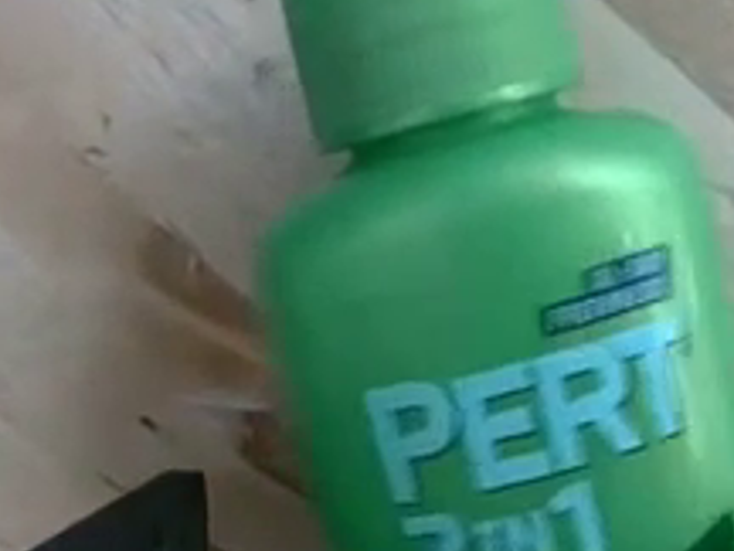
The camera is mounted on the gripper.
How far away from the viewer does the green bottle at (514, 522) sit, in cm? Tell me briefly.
8.4 cm.
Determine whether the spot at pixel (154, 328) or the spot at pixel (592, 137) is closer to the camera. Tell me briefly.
The spot at pixel (592, 137) is closer to the camera.
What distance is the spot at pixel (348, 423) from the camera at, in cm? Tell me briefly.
8.8 cm from the camera.
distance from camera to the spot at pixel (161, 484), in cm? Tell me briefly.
I'd say 10.1 cm.
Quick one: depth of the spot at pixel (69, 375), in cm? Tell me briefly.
It's roughly 11.3 cm from the lens.
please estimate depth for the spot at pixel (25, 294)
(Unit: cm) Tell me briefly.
Estimated at 11.3 cm.
